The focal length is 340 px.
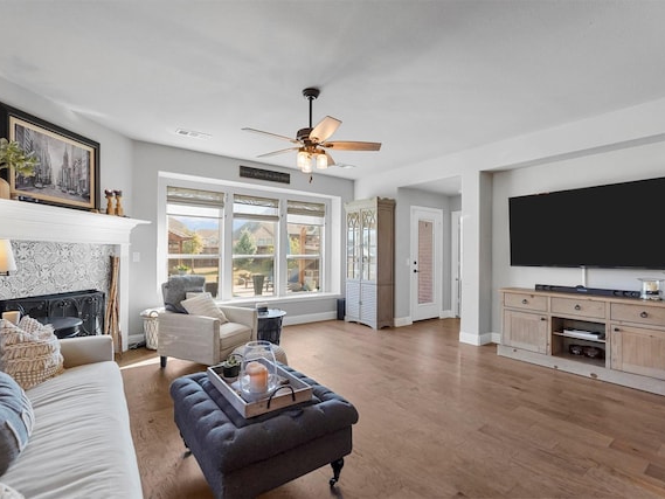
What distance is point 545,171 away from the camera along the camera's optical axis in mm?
4308

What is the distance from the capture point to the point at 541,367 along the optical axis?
3.79m

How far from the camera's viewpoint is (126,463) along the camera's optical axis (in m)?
1.27

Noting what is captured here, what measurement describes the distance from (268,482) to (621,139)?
420 centimetres

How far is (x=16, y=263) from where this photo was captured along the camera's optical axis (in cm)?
286

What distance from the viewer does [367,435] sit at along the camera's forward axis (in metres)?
2.32

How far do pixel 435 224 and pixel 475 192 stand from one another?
1.88 meters

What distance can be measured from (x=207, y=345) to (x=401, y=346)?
252 centimetres

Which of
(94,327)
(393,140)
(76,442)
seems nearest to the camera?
(76,442)

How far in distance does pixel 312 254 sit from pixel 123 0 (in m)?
4.85

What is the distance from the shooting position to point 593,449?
2.21m

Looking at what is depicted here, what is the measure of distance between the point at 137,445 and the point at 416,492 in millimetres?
1714

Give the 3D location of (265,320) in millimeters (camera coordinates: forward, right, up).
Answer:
(3938, -776, -826)

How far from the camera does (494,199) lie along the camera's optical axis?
4796mm

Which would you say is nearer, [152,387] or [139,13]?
[139,13]

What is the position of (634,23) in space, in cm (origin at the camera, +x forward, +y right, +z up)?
(215, 186, 139)

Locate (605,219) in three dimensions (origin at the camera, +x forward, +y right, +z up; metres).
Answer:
(3.66, 2.88, 0.32)

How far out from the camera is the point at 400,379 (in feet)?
11.0

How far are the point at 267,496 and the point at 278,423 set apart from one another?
510mm

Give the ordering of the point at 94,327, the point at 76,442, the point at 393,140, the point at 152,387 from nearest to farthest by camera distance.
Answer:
the point at 76,442 → the point at 152,387 → the point at 94,327 → the point at 393,140

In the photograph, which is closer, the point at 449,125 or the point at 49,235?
the point at 49,235

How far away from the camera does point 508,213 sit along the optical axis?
4539 mm
